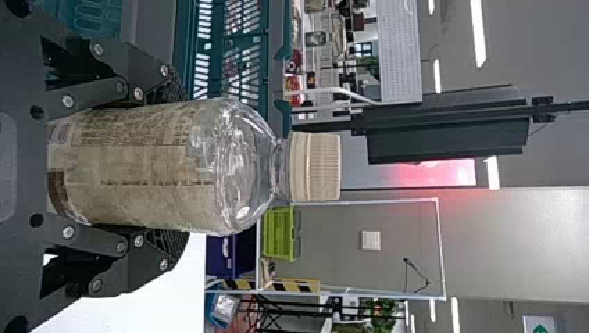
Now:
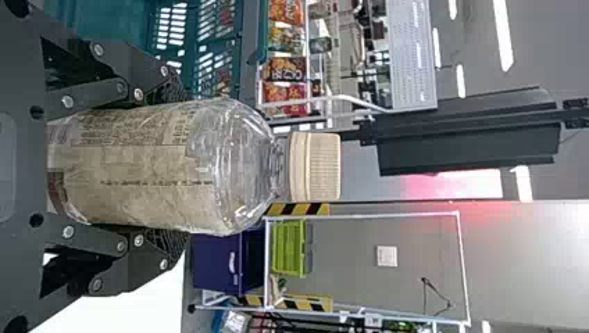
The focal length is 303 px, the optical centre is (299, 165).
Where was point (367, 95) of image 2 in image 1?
[347, 86]
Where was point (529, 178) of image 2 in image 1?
[498, 168]
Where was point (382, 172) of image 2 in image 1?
[371, 161]
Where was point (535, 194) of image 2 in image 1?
[502, 183]
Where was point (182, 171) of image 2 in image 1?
moved
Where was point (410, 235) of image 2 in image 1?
[392, 220]
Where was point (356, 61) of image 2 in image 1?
[336, 52]
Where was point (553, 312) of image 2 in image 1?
[516, 287]
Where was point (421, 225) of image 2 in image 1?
[403, 211]
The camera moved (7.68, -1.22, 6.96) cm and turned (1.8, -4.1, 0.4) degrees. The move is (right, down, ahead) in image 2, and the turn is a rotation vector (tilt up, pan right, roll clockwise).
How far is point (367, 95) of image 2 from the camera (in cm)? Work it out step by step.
Match in image 1: (347, 86)
Lens distortion: small
Corrected for the turn = (347, 86) rotated by (-1.8, 4.1, -0.4) degrees = (369, 95)
Parallax in x = 369 - 367 = 2 px, too small to triangulate
Depth ≈ 433.8 cm
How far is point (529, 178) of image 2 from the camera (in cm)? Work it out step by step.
Match in image 1: (498, 168)
Lens distortion: small
Corrected for the turn = (498, 168) rotated by (-1.8, 4.1, -0.4) degrees = (531, 176)
Parallax in x = 531 - 529 = 2 px, too small to triangulate
Depth ≈ 272.5 cm
